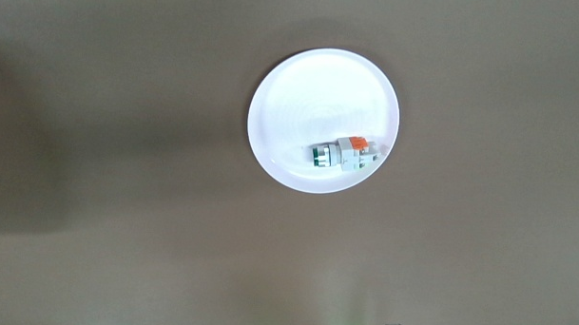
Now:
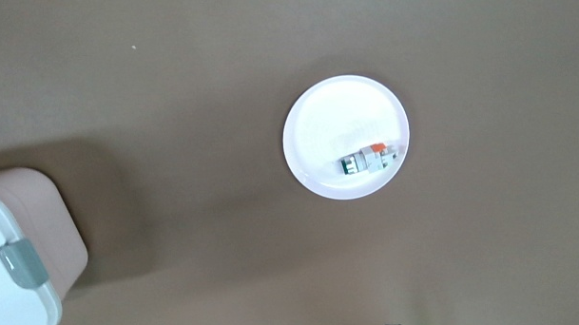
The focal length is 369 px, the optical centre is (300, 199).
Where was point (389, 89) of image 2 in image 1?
[387, 78]
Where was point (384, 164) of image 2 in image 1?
[361, 165]
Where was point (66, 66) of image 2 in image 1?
out of view
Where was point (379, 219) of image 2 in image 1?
[339, 218]
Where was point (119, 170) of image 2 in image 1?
[26, 101]
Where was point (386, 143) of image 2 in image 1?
[368, 138]
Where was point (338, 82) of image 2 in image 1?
[332, 55]
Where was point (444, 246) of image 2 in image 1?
[398, 255]
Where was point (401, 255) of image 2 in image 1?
[352, 256]
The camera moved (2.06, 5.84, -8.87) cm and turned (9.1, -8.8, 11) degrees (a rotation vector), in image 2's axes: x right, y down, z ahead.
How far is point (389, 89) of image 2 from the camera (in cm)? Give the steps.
Same point in image 1: (387, 78)
Lens distortion: small
With the camera's turn undone = (387, 78) rotated by (-9.1, 8.8, -11) degrees = (424, 117)
Disparity in x = 424 − 389 = 35 px
Pixels from centre = 424 − 300 = 124 px
Depth = (focal length × move right − pixels from centre × move ahead) / disparity = (369 × 2.06 − 124 × (-8.87)) / 35 = (760.14 − (-1099.88)) / 35 = 1860.02 / 35 = 53.1 cm
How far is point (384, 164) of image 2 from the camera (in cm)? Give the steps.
Same point in image 1: (361, 165)
Lens distortion: small
With the camera's turn undone = (361, 165) rotated by (-9.1, 8.8, -11) degrees = (418, 206)
Disparity in y = 206 − 164 = 42 px
Pixels from centre = 206 − 199 = 7 px
Depth = (focal length × move down − pixels from centre × move ahead) / disparity = (369 × 5.84 − 7 × (-8.87)) / 42 = (2154.96 − (-62.09)) / 42 = 2217.05 / 42 = 52.8 cm
